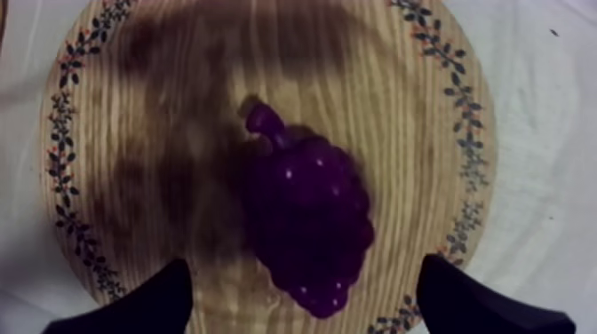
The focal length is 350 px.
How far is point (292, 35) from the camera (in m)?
0.209
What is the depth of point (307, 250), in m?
0.196
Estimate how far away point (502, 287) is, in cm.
25.3
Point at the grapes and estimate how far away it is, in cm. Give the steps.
Pixel: (306, 217)
Opposite edges: (246, 215), (369, 203)
Span in the image = sqrt((369 - 246)^2 + (215 - 203)^2) = 124 px
Physical span ≈ 7.3 cm
Distance = focal length * physical span / span in the image = 350 * 7.3 / 124 = 20.6 cm
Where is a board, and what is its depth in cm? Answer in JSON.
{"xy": [160, 134], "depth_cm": 21.4}
